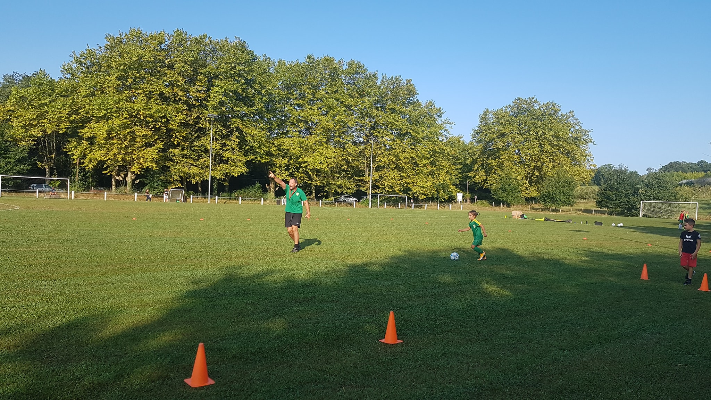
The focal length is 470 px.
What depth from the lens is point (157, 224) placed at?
1955 centimetres

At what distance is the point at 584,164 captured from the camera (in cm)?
7794

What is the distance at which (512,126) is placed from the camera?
72500 mm

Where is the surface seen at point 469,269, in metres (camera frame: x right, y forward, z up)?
(2.76, 11.23, -1.69)

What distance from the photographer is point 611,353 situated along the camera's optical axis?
17.6 feet

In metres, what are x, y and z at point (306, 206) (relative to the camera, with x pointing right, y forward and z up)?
(-1.40, 13.42, -0.18)

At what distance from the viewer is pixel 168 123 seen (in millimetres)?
51469

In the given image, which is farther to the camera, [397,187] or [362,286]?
[397,187]

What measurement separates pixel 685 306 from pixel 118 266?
10.6 metres

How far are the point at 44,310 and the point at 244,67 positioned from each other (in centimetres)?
5221

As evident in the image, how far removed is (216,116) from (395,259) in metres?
46.4

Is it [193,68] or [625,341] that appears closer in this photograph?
[625,341]

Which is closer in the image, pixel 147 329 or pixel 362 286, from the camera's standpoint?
pixel 147 329

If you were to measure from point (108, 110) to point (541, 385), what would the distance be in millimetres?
52543

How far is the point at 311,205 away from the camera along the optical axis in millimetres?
58125

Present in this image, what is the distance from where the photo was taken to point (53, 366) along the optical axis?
430 cm

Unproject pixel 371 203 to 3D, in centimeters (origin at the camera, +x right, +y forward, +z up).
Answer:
(227, 6556, -46)

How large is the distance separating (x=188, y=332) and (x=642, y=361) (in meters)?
5.13

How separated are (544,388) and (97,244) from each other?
468 inches

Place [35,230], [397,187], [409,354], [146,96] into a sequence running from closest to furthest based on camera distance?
[409,354] → [35,230] → [146,96] → [397,187]

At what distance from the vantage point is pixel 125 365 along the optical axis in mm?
4414

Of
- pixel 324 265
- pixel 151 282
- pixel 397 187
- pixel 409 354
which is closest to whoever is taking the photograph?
pixel 409 354

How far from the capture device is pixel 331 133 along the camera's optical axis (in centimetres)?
6169
